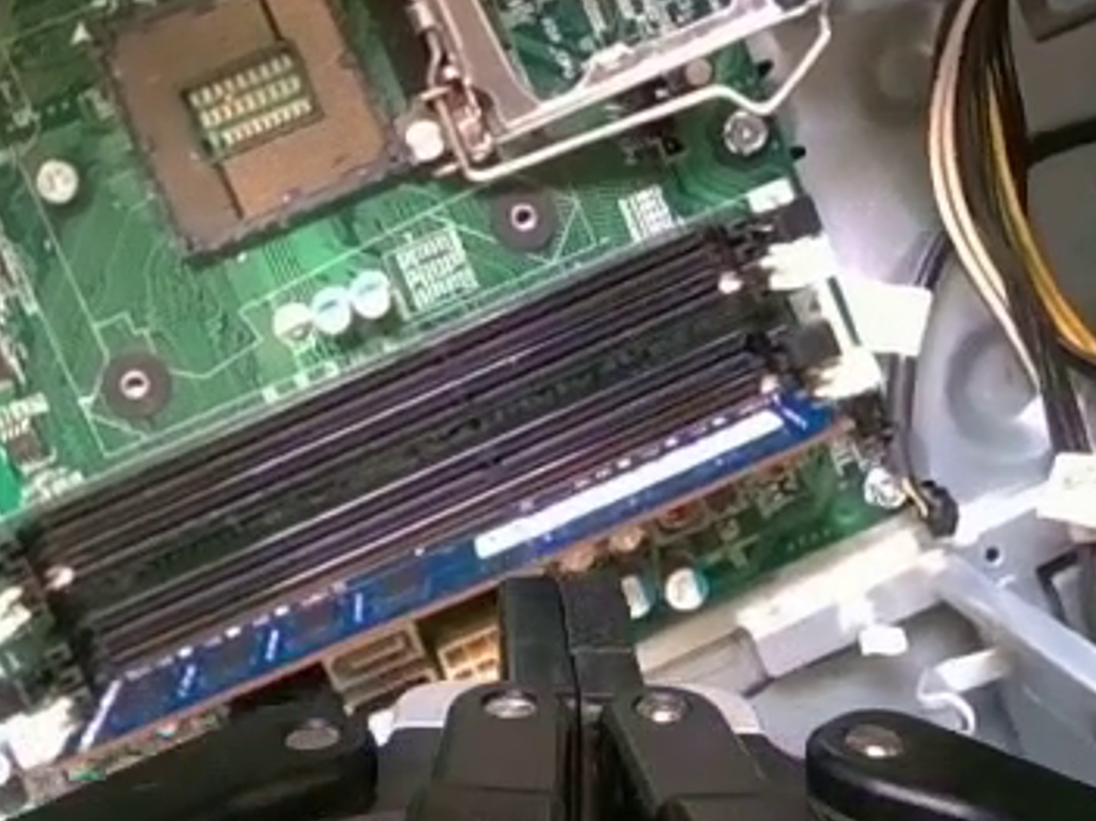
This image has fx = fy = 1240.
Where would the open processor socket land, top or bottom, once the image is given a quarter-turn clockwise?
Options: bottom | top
top
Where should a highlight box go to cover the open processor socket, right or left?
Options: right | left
left
